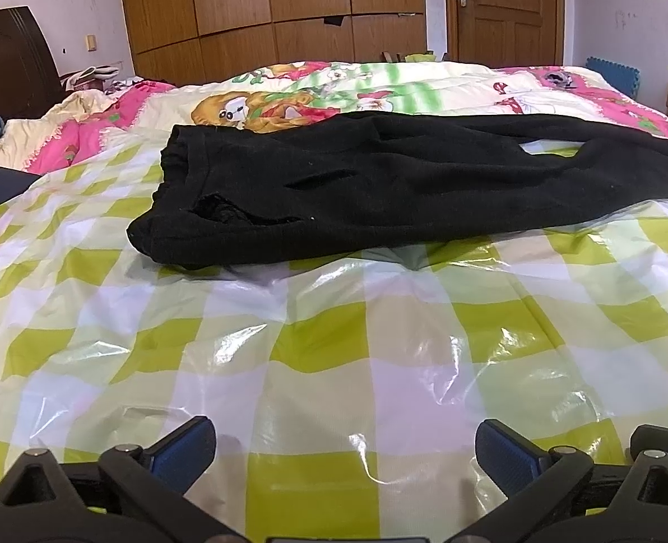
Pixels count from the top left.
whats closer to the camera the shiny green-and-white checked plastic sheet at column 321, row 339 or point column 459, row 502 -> Point column 459, row 502
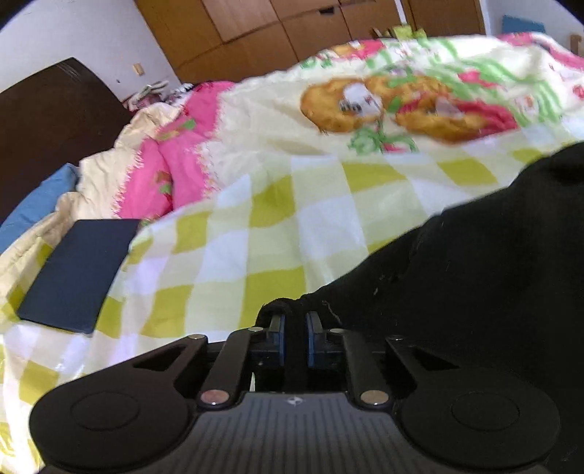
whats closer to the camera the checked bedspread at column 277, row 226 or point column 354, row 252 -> Point column 354, row 252
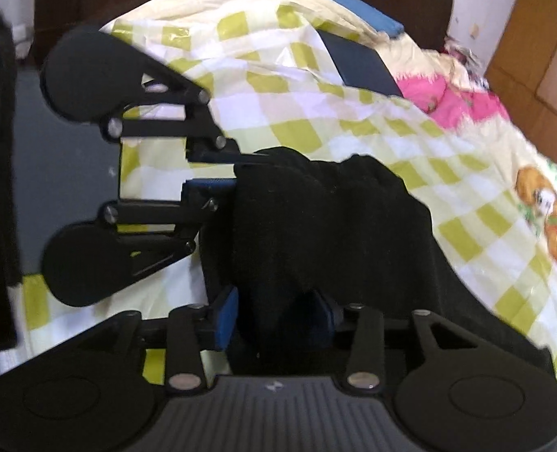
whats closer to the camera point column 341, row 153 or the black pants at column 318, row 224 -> The black pants at column 318, row 224
